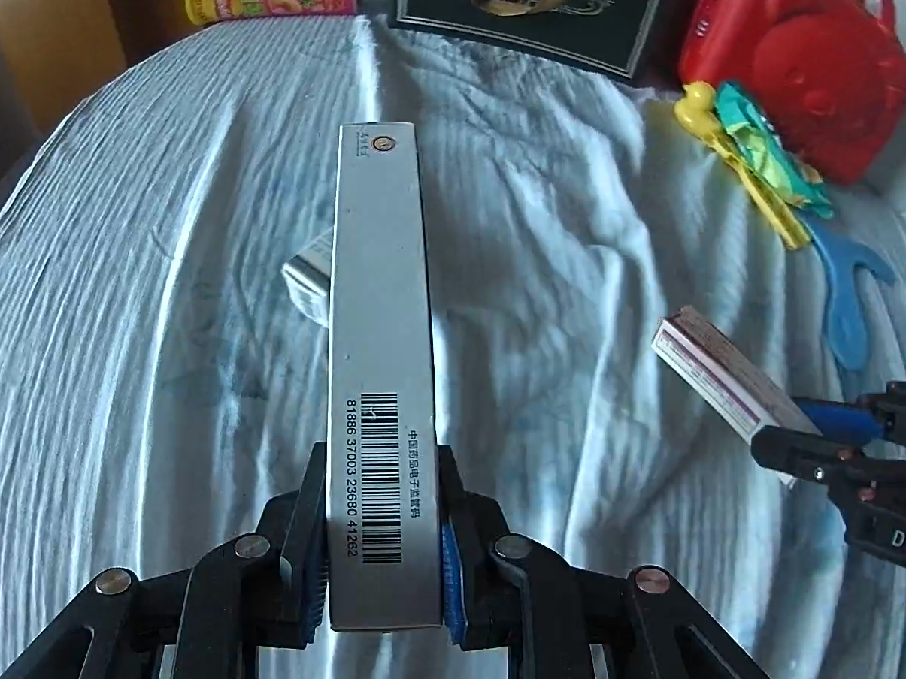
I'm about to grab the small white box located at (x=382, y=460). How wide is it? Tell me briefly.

0.022 meters, roughly.

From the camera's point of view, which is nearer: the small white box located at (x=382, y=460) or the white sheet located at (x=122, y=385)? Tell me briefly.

The small white box, I think.

